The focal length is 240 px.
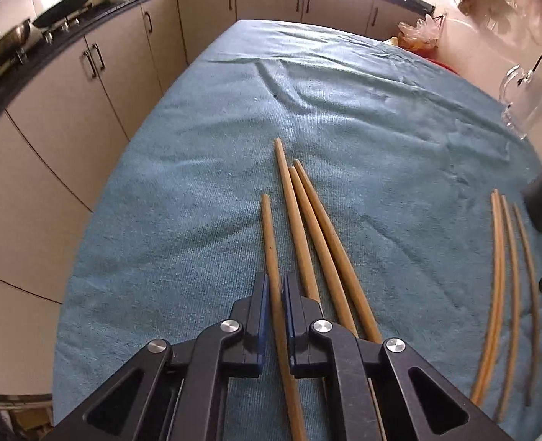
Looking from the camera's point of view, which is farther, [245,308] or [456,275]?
[456,275]

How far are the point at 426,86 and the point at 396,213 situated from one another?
0.271m

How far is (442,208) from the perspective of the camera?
15.8 cm

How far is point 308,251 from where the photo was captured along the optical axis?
0.136m

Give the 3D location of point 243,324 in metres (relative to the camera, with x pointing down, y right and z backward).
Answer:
(0.037, -0.010, -0.078)

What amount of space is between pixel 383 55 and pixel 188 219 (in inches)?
15.96

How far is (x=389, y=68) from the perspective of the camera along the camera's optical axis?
0.270m

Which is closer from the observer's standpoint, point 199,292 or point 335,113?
point 199,292

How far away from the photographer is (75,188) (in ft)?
2.085

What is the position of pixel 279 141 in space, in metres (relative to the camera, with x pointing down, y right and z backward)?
(-0.060, 0.006, -0.173)

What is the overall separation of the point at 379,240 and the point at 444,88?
352 mm

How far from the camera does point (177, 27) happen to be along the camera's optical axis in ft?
3.152

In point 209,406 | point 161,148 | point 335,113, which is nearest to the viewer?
point 209,406

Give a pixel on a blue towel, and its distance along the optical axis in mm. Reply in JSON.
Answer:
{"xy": [202, 178], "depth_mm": 158}

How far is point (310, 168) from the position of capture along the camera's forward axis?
16.5cm

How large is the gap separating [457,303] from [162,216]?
215 mm

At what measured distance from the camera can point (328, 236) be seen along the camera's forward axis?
0.139 metres

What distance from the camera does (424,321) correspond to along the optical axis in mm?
118
